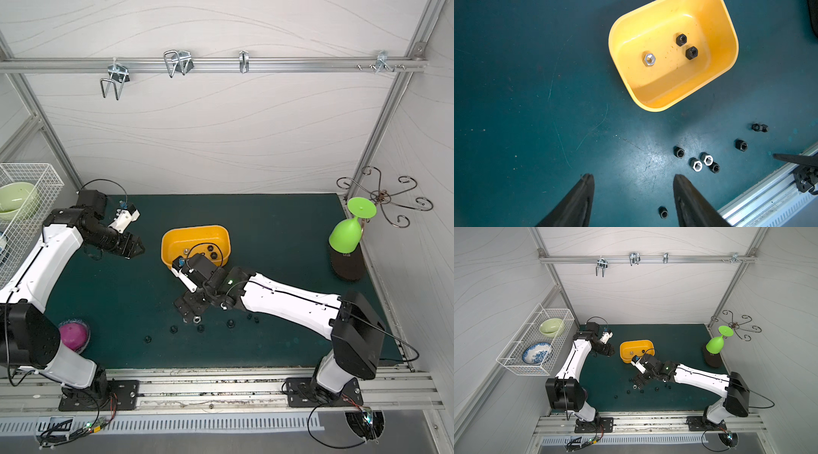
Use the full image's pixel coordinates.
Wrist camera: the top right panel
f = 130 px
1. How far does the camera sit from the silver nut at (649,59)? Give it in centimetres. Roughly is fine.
28
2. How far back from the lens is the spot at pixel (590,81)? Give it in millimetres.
262
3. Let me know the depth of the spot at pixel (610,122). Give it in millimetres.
271
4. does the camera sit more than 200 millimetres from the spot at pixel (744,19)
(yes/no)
Yes.
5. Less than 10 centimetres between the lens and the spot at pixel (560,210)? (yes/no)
Yes.
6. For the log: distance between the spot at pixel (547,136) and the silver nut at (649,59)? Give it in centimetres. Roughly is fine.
26
